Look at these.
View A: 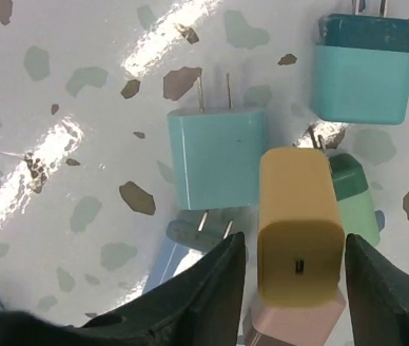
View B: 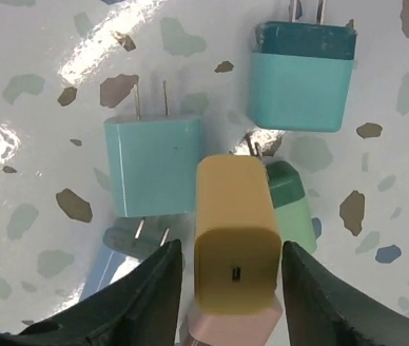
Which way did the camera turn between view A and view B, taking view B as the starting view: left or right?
left
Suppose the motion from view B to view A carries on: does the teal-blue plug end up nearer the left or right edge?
right
